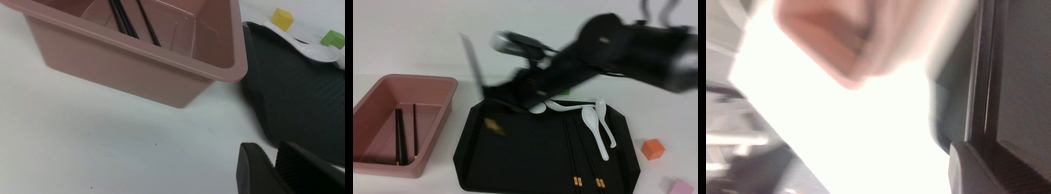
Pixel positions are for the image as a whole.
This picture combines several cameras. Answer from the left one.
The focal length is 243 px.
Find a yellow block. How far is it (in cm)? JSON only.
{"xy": [282, 18], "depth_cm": 51.6}
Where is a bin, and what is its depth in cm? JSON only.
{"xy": [151, 78], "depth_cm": 23.9}
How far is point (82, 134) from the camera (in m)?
0.228
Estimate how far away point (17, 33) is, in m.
0.278
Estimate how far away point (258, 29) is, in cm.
49.5
